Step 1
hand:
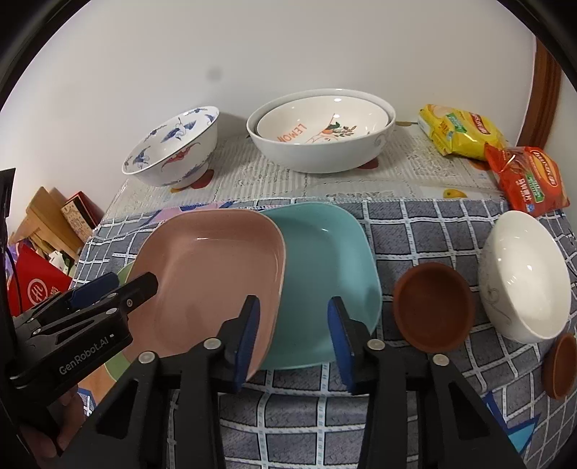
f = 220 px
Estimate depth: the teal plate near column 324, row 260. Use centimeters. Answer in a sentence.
In this image, the depth of the teal plate near column 324, row 260 is roughly 19.9 cm.
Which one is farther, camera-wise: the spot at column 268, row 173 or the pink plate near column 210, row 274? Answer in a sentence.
Comparing the pink plate near column 210, row 274 and the spot at column 268, row 173, the more distant object is the spot at column 268, row 173.
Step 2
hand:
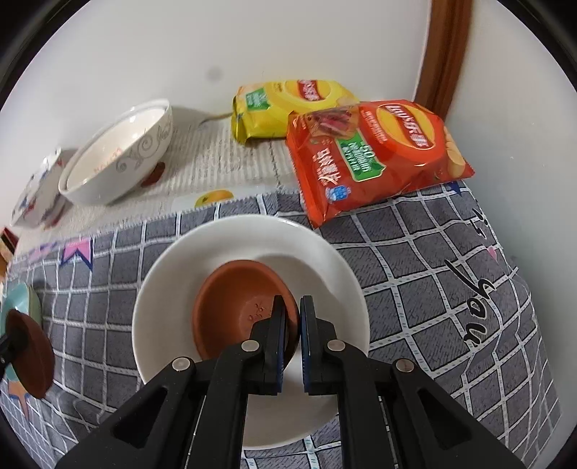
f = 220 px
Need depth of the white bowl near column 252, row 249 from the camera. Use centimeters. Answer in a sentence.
From where the picture was taken, the white bowl near column 252, row 249 is about 13.0 cm away.
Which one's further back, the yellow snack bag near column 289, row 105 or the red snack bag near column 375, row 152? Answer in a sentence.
Of the yellow snack bag near column 289, row 105 and the red snack bag near column 375, row 152, the more remote from the camera is the yellow snack bag.
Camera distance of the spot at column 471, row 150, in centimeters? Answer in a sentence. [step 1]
The spot at column 471, row 150 sits 22.8 cm from the camera.
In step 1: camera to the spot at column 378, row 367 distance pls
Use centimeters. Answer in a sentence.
The spot at column 378, row 367 sits 6.5 cm from the camera.
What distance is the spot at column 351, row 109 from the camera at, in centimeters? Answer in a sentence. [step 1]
Along the camera's viewing axis, the spot at column 351, row 109 is 29.1 cm out.
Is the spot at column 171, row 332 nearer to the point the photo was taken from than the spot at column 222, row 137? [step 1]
yes
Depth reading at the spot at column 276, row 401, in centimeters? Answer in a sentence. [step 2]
The spot at column 276, row 401 has a depth from the camera of 9.7 cm.
